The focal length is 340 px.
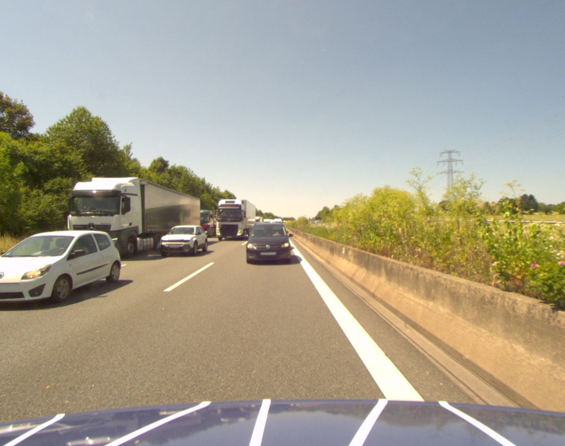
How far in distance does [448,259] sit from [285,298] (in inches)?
135

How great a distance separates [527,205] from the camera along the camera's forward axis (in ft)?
11.8

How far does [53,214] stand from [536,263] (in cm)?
3025

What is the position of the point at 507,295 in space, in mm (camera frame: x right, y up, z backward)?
(2222, -728, -3516)

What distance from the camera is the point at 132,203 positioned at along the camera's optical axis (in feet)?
53.9

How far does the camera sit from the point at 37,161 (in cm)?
2840

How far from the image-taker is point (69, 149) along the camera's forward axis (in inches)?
1484

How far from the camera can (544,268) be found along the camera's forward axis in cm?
349

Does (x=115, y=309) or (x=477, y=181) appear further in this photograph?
(x=115, y=309)

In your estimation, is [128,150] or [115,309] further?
[128,150]

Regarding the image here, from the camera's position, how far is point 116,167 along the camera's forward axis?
39863 millimetres

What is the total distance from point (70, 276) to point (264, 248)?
708 centimetres

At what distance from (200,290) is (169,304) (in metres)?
1.60

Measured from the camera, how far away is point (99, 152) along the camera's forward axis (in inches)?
1513

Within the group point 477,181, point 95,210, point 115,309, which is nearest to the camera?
point 477,181

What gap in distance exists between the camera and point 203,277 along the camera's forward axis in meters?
10.8

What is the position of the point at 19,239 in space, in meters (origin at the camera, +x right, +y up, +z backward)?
(-17.80, -1.16, -22.32)

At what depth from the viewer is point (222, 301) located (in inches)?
292

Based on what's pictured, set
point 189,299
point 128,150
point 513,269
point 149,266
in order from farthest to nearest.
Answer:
point 128,150 → point 149,266 → point 189,299 → point 513,269

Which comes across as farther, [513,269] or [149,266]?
[149,266]

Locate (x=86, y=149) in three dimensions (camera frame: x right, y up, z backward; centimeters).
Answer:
(-2284, 849, -3898)

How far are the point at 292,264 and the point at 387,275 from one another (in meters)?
7.22

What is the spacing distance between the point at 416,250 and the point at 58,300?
283 inches
